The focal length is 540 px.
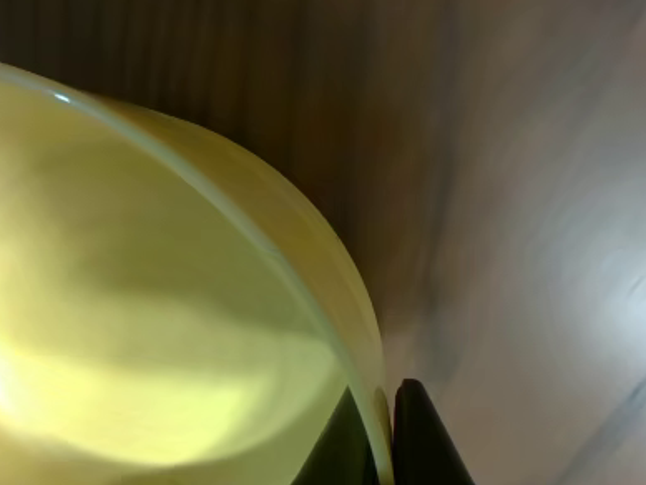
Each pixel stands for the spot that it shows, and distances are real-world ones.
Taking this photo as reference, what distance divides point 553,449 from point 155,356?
0.284ft

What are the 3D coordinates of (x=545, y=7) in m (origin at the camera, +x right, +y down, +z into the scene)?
(0.035, -0.037, 0.081)

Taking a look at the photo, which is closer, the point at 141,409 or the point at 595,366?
the point at 595,366

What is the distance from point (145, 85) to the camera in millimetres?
99

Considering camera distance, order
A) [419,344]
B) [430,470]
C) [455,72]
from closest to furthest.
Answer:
[430,470] < [455,72] < [419,344]

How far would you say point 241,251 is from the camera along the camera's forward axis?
0.340ft

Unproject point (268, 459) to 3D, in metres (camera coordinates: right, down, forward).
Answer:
(-0.011, 0.047, 0.120)

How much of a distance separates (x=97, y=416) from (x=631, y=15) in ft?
0.43

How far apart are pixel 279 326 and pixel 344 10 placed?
2.37 inches

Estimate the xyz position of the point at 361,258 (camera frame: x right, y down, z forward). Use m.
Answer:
(0.008, 0.003, 0.103)

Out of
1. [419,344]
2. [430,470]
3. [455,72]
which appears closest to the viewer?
[430,470]

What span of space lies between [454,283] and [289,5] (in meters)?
0.06

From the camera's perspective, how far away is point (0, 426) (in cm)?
12.8

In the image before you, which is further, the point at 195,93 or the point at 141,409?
the point at 141,409

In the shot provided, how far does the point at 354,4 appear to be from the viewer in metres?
0.09

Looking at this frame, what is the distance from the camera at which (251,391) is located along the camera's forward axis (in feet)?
0.38

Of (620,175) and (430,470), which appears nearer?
(430,470)

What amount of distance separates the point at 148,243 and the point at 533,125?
74 mm

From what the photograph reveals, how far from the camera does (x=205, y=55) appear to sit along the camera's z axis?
0.10 meters

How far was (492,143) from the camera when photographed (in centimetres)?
9.0

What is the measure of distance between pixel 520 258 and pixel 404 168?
2.8cm

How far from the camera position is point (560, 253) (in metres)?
0.10

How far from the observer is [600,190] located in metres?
0.09
